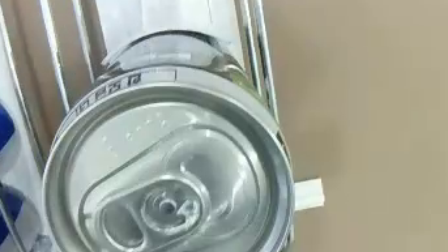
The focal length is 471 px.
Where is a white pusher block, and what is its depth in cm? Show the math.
Position in the image: (176, 7)
Endpoints: (140, 7), (209, 6)
Size in pixels = √((209 - 140)² + (7 - 6)²) = 69 px
True size ≈ 3.3 cm
Distance from the camera = focal length · true size / size in pixels = 471 · 3.3 / 69 = 22.5 cm
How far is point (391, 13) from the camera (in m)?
0.23
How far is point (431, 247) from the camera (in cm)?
29.1
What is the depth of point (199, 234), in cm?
10.8
